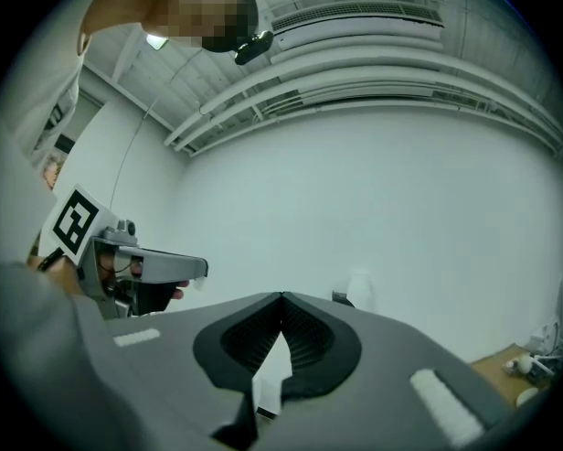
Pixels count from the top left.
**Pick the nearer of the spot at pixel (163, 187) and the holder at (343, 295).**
The holder at (343, 295)

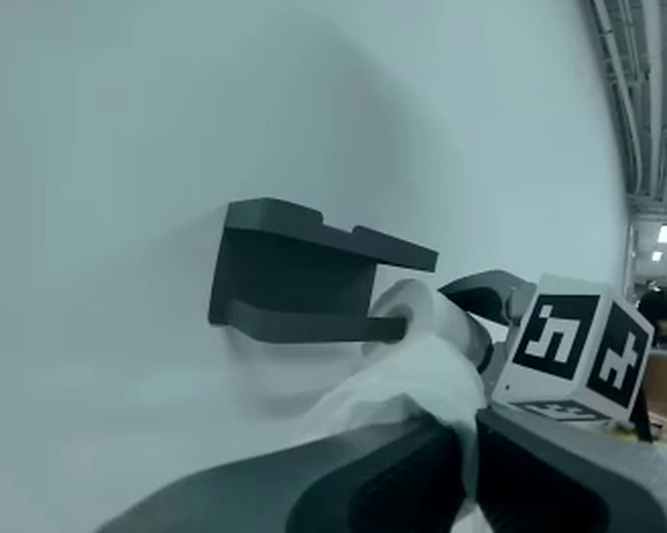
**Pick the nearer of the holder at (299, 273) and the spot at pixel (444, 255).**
The holder at (299, 273)

